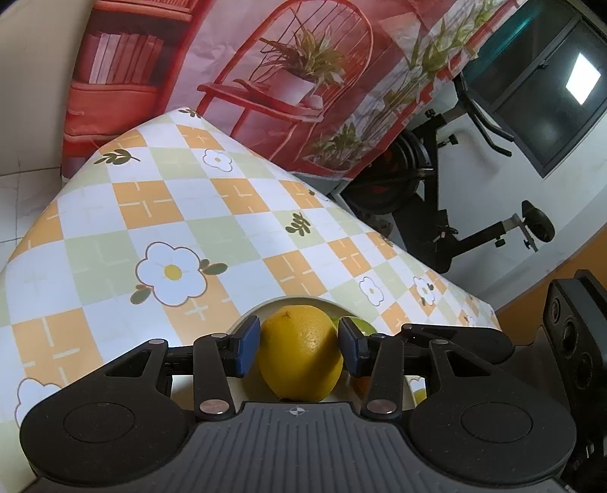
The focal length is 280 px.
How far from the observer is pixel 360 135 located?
3.410ft

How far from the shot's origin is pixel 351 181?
145.7cm

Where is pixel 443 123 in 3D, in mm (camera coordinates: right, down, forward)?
(694, -633, 1109)

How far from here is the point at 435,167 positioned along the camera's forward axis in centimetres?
119.4

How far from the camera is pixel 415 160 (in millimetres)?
1219

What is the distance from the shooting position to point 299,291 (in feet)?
0.892

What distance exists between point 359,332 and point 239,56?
24.22 inches

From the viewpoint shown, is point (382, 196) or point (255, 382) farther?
point (382, 196)

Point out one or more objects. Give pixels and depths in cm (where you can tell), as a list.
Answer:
- yellow lemon [300,352]: 14.7 cm
- exercise bike [433,182]: 121.4 cm
- red printed backdrop [303,94]: 70.3 cm
- pale plate [303,299]
- lime [362,325]

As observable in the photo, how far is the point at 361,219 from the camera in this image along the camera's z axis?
59.44 inches

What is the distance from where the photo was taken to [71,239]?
159 mm

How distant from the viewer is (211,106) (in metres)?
0.586

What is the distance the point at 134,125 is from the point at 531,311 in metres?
1.300

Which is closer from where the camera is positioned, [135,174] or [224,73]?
[135,174]

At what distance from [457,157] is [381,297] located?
4.576 ft

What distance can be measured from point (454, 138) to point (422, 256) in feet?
1.955

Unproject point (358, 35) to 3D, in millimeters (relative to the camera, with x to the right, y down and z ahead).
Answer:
(163, -588, 575)

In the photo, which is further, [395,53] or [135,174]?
[395,53]
